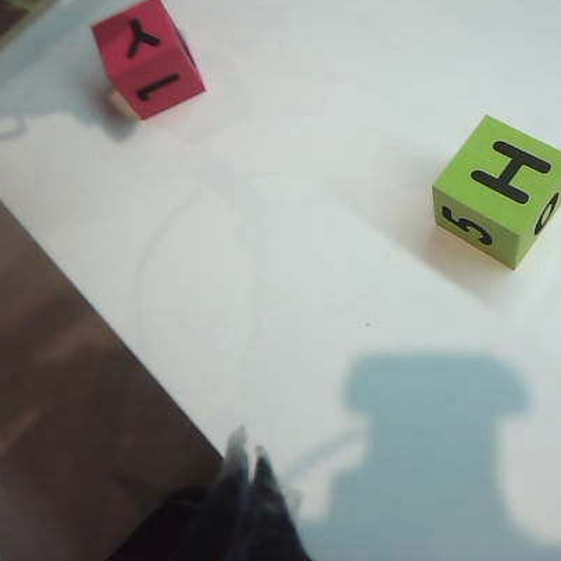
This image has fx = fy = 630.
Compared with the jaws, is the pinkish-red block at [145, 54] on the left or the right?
Easy: left.
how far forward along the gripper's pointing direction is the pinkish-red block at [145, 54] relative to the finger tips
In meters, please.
About 0.339 meters.
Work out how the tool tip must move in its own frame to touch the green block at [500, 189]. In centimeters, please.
Measured from the fingertips in the gripper frame, the green block at [500, 189] lies 10.1 centimeters right, 6.9 centimeters down and 22.1 centimeters forward.
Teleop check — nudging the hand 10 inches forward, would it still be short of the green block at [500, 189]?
no
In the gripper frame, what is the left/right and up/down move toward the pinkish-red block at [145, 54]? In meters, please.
It's 0.103 meters left and 0.037 meters down in the gripper's frame.
